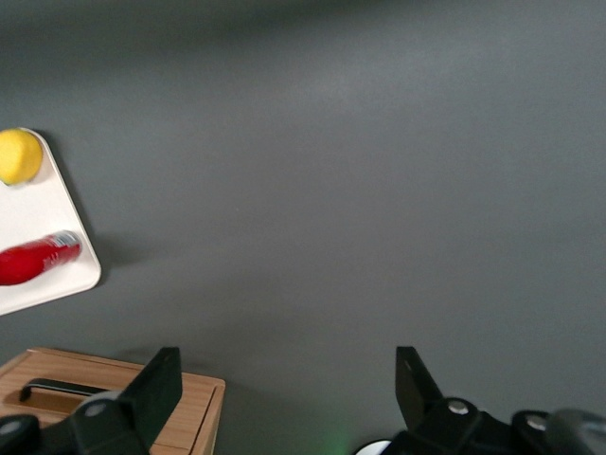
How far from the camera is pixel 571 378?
663mm

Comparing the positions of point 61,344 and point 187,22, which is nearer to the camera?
point 187,22

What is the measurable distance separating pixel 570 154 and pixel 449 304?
1.023 ft

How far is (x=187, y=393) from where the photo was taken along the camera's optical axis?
1.933 ft

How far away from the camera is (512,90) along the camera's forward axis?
0.562 m

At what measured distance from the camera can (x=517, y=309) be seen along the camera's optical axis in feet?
2.078

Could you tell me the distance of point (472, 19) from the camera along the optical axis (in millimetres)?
541

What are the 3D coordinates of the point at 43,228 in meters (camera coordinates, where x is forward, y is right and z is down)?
(0.581, -0.425, 0.001)

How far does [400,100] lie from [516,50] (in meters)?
0.191

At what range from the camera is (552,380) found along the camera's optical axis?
26.08 inches

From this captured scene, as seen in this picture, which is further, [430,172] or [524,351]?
[524,351]

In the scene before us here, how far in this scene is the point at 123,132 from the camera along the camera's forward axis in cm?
55.7

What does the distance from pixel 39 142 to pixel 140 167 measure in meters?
0.153

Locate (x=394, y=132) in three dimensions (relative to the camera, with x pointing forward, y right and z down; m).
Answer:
(0.569, 0.136, -0.150)

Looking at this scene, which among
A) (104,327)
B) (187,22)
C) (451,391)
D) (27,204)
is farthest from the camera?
(451,391)

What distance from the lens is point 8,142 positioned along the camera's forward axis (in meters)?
0.512

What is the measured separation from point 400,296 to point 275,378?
0.864 feet

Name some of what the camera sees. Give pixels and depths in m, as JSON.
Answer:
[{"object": "bottle", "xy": [33, 259], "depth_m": 0.462}, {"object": "tray", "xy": [29, 213], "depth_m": 0.576}]
